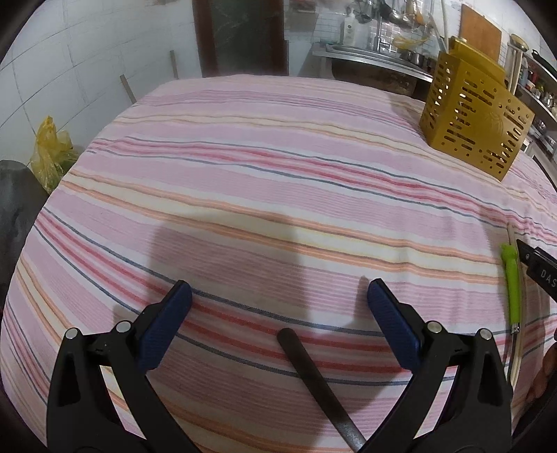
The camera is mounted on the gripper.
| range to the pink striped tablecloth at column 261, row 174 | 17.3 centimeters |
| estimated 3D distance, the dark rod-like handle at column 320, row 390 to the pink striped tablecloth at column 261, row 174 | 15.7 centimeters |
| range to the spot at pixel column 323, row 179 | 17.0 centimeters |
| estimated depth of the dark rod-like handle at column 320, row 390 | 8.2 centimeters |
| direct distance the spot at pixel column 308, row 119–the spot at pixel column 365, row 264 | 18.1 centimeters |
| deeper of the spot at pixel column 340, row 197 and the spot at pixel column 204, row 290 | the spot at pixel column 340, row 197 |
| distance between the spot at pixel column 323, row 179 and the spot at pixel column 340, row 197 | 2.2 centimeters |
